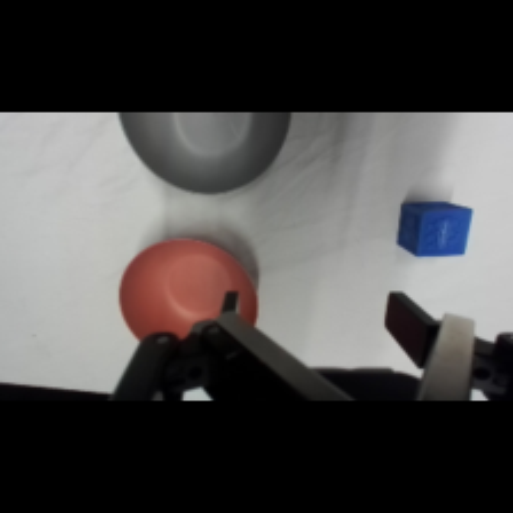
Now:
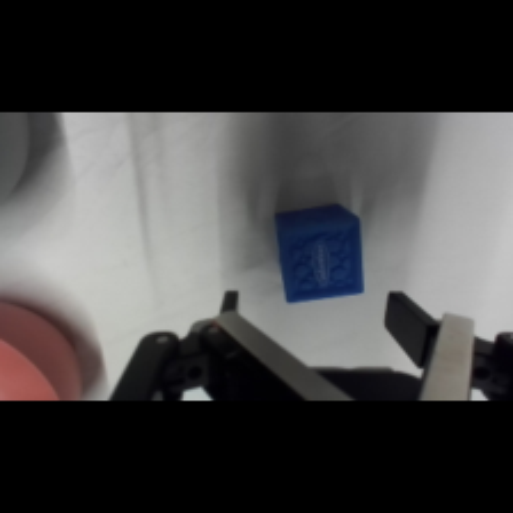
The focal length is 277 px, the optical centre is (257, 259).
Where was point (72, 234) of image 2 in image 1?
[265, 202]
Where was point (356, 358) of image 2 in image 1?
[430, 307]
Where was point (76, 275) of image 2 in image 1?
[258, 230]
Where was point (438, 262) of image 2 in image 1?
[496, 246]
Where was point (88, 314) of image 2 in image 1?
[257, 259]
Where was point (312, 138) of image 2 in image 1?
[436, 159]
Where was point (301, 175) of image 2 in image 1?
[424, 181]
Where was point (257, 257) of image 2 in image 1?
[383, 231]
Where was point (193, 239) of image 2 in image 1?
[344, 214]
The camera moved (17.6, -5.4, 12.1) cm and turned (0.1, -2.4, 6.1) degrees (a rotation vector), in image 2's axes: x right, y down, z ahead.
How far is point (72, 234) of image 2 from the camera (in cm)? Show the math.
Match in image 1: (265, 202)
Lens distortion: small
With the camera's turn undone = (265, 202) rotated by (-0.1, 2.4, -6.1) degrees = (271, 201)
Disparity in x = 271 - 72 = 199 px
Pixels from centre = 271 - 257 = 14 px
Depth = (focal length × move right - pixels from centre × move ahead) / disparity = (277 × 17.6 - 14 × 12.1) / 199 = (4875.2 - 169.4) / 199 = 4705.8 / 199 = 23.6 cm
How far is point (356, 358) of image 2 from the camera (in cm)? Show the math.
Match in image 1: (430, 307)
Lens distortion: small
With the camera's turn undone = (430, 307) rotated by (-0.1, 2.4, -6.1) degrees = (451, 289)
Disparity in x = 451 - 356 = 95 px
Pixels from centre = 451 - 257 = 194 px
Depth = (focal length × move right - pixels from centre × move ahead) / disparity = (277 × 17.6 - 194 × 12.1) / 95 = (4875.2 - 2347.4) / 95 = 2527.8 / 95 = 26.6 cm
